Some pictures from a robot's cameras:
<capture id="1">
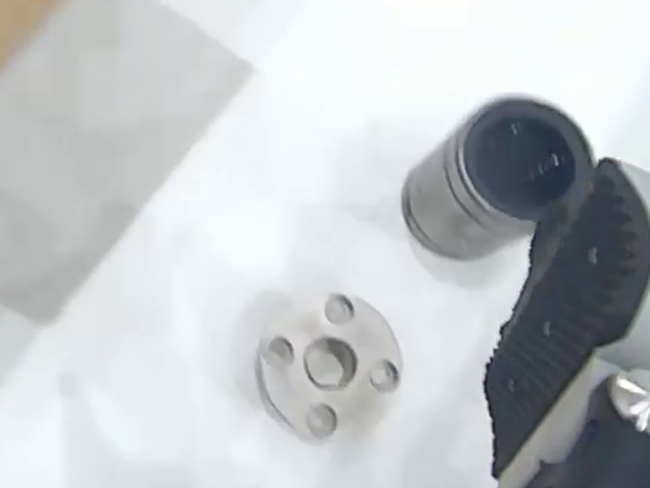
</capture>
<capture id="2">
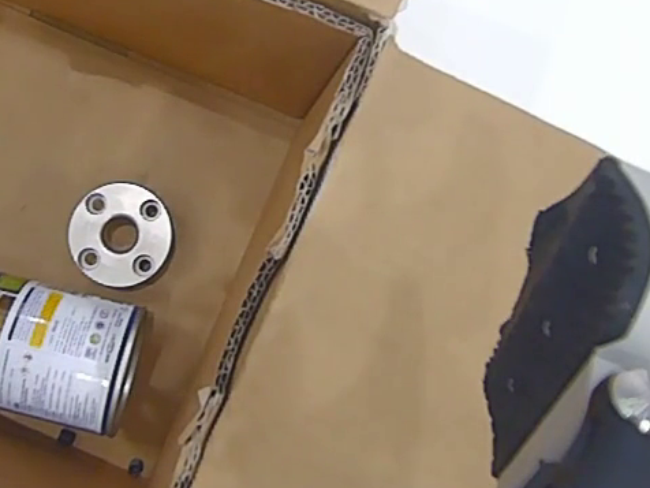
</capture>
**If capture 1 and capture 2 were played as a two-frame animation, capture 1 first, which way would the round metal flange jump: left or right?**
left

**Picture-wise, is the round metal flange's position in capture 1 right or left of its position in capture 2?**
right

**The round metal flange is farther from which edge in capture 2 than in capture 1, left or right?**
right

